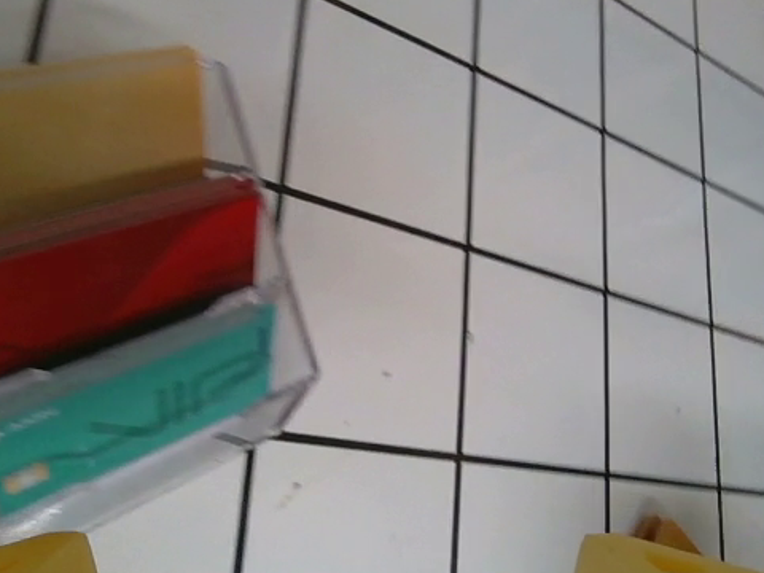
If the red credit card at pixel x=16, y=298 were slid right in the camera's view with the gripper held still, would the two get closer? Yes
Suppose the arm on whichever side of the frame is closer handles the red credit card at pixel x=16, y=298. Is that the right-side arm? No
Pulling a blind down over this picture from the top, which disappears first: the red credit card at pixel x=16, y=298 or the teal card at pixel x=54, y=444? The red credit card
